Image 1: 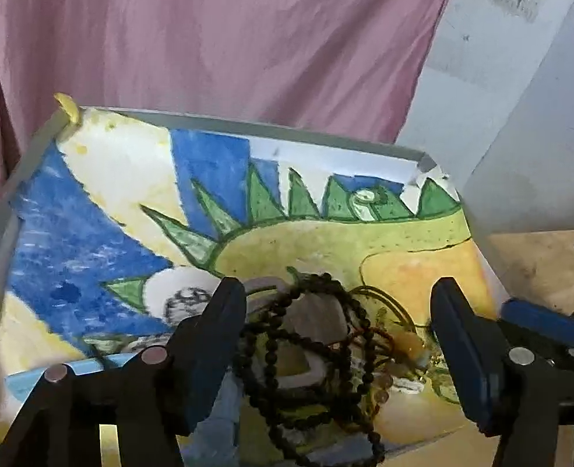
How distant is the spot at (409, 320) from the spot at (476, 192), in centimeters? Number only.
108.9

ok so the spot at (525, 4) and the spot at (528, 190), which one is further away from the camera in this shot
spot at (528, 190)

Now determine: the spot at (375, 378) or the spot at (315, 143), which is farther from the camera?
spot at (315, 143)

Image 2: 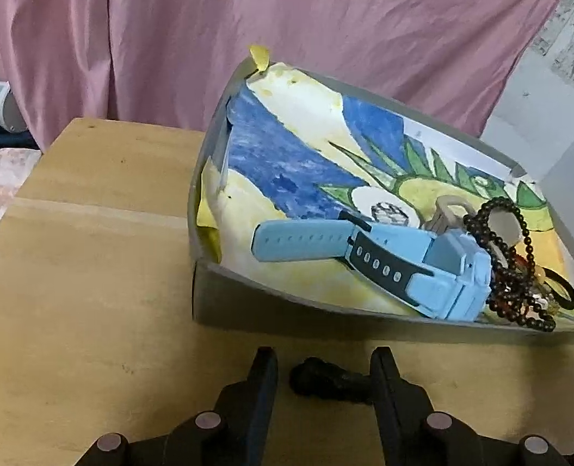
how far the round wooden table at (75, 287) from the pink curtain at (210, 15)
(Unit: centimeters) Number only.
67.0

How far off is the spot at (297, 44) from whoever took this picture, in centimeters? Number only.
63.9

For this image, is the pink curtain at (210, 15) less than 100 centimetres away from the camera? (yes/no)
Yes

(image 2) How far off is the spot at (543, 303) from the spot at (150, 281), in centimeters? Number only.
25.2

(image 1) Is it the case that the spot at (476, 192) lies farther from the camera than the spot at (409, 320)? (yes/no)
Yes

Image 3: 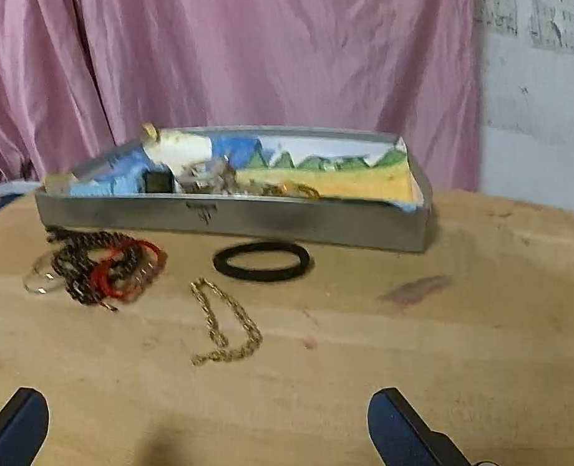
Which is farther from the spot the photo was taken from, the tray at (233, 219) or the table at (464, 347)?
tray

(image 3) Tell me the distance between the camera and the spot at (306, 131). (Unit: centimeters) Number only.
48.8

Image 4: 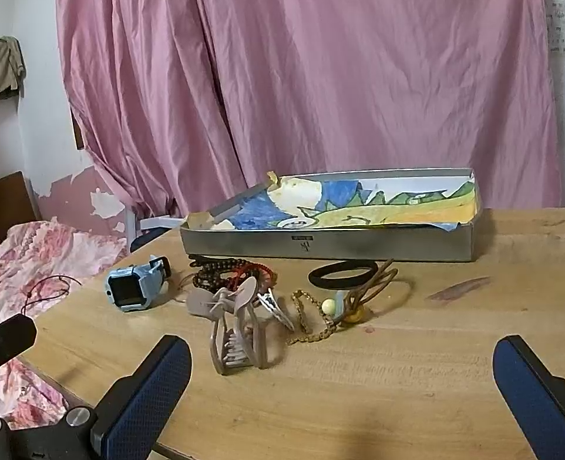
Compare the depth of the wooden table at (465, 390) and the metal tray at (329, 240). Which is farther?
metal tray

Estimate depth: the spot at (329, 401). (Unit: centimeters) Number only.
18.8

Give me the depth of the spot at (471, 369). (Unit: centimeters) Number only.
18.0

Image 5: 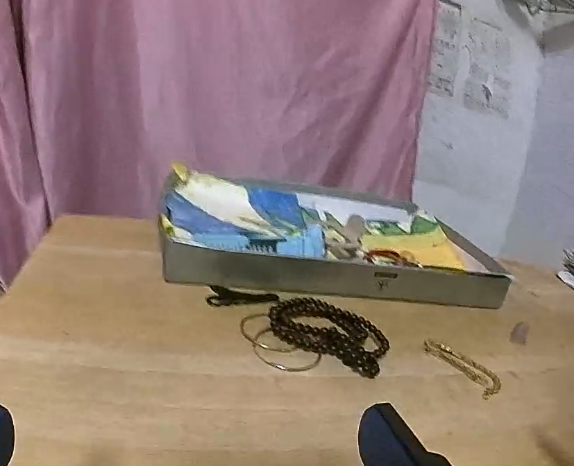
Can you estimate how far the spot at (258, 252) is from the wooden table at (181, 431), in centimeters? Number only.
16.4

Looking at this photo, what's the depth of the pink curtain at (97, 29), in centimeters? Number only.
77.8

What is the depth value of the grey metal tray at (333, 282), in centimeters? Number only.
34.7

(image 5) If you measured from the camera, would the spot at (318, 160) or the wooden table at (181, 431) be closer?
wooden table at (181, 431)

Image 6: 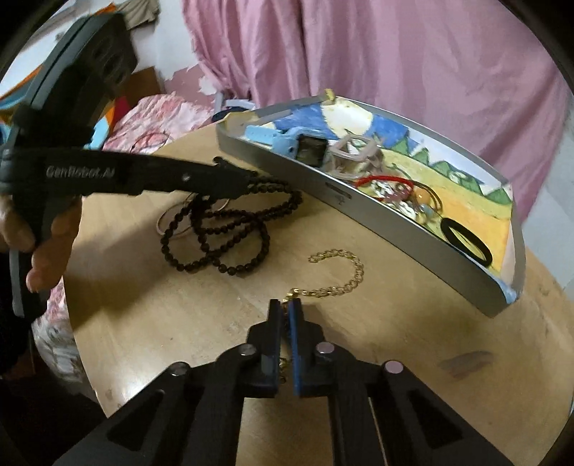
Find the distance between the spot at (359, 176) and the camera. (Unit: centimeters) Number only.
18.4

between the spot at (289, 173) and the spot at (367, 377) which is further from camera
spot at (289, 173)

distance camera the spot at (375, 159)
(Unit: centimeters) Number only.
18.0

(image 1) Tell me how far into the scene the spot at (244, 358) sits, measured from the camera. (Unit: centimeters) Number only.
14.4

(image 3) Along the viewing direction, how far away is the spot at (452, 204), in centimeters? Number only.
35.7

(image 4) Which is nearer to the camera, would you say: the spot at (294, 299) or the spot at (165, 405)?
spot at (165, 405)

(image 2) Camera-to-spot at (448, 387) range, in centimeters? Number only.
13.9

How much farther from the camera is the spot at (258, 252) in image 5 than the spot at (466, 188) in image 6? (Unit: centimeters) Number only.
12.0

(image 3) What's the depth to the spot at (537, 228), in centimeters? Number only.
32.2

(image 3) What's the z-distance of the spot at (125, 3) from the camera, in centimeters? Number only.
75.6

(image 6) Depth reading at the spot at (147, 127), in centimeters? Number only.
118.5

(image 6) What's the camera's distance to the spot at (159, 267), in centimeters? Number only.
15.0

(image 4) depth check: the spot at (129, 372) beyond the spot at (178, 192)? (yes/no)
No

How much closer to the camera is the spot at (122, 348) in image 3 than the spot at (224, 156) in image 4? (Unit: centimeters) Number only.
84.4

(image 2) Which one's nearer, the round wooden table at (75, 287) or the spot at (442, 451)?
spot at (442, 451)

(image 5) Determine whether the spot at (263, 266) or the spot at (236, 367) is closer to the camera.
spot at (236, 367)

